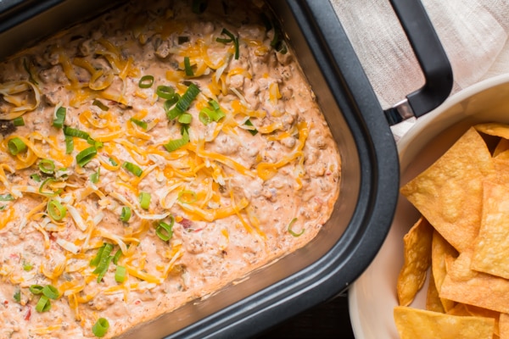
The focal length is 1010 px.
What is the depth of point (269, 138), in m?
0.50
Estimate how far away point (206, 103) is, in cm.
50.0
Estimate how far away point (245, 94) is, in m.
0.50
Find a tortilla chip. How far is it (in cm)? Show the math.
Pixel: (454, 190)
Edges: (442, 236), (471, 127)
Size in pixels = sqrt((471 - 442)^2 + (236 - 127)^2) = 113 px
True size: about 5.5 cm
Depth = focal length * true size / size in pixels = 1010 * 5.5 / 113 = 49.2 cm
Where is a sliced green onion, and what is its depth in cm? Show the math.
Pixel: (102, 261)
Edges: (97, 282), (108, 243)
Size in pixels = sqrt((108 - 97)^2 + (282 - 243)^2) = 41 px
True size: about 2.0 cm
Depth = focal length * true size / size in pixels = 1010 * 2.0 / 41 = 49.3 cm
